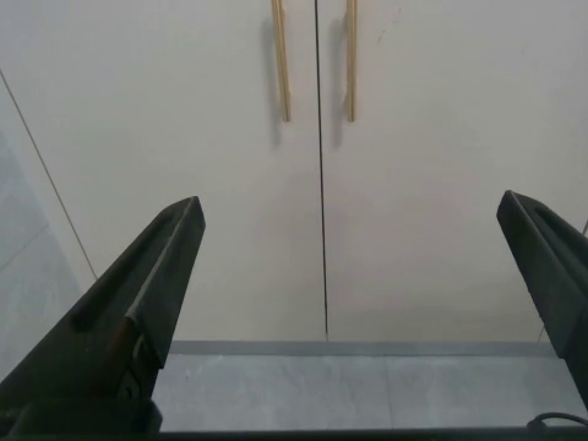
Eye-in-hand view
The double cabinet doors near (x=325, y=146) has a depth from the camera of 53.3 cm.
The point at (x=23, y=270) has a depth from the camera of 60.0 cm.
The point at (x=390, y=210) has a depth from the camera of 58.0 cm.
